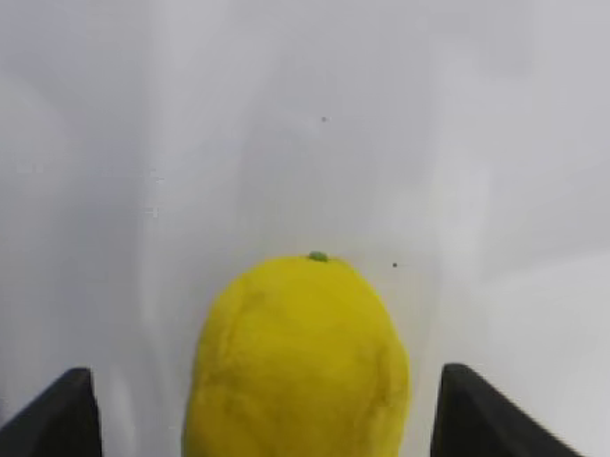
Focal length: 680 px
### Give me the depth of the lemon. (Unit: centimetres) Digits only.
13

